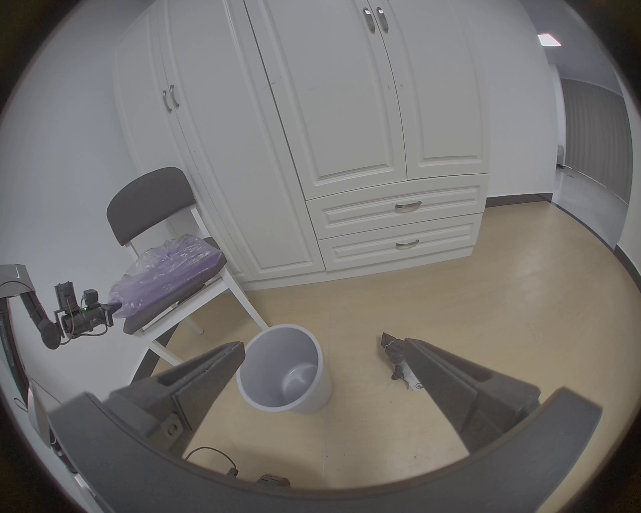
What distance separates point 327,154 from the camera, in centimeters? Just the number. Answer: 55.2
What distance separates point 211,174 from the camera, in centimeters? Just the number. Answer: 59.5
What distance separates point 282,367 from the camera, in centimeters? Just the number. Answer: 52.3
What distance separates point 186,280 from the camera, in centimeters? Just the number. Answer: 37.6
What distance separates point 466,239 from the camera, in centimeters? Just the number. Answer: 70.0
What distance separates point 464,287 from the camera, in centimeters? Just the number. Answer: 63.6
